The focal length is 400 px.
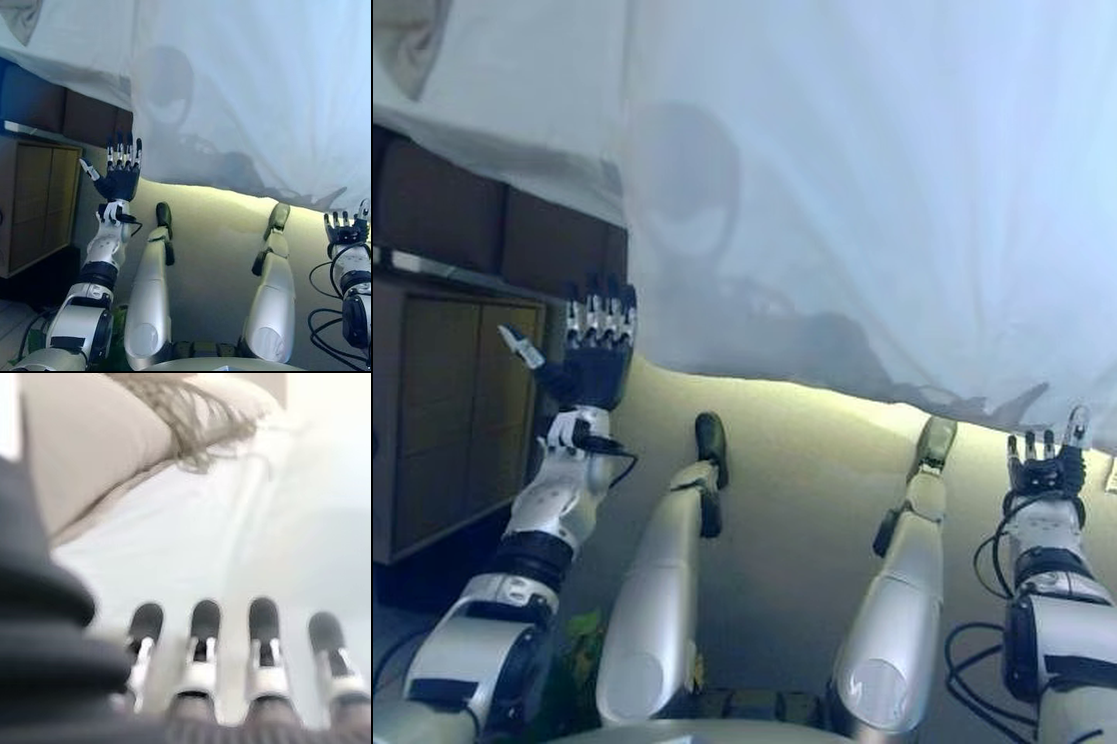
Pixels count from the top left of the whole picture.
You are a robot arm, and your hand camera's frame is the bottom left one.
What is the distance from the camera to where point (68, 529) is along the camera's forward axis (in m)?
0.561

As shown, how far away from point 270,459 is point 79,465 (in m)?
0.409

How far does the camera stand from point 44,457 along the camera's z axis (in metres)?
0.606

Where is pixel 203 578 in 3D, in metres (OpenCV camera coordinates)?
(0.019, 0.020, 0.417)

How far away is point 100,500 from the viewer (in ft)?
2.166

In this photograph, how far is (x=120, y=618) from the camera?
1.266 feet

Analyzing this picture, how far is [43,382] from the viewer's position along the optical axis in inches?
30.91

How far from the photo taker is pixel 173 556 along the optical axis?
465mm

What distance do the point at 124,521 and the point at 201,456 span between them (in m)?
0.436

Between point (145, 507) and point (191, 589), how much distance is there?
0.831ft

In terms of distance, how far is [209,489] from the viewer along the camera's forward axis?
69.3cm

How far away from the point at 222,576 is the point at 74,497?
0.284m

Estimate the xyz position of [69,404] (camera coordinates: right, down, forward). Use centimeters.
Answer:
(-20.5, -27.7, 76.0)

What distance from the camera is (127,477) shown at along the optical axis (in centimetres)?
75.2
